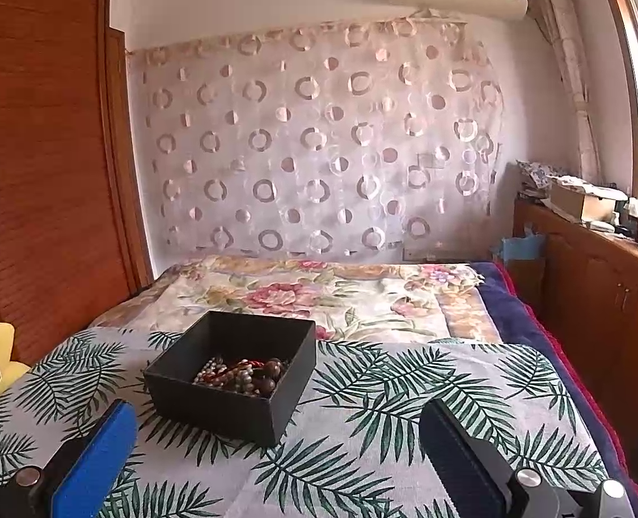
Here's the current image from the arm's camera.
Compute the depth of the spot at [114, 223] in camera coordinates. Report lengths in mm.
Roughly 1239 mm.

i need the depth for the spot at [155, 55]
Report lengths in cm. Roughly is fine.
Roughly 190 cm.

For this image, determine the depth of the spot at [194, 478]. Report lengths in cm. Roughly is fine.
Roughly 22 cm.

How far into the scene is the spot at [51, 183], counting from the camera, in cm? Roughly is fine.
Roughly 88 cm.

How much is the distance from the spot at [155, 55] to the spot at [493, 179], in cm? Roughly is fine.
Roughly 232 cm.

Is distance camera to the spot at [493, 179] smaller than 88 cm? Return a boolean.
False

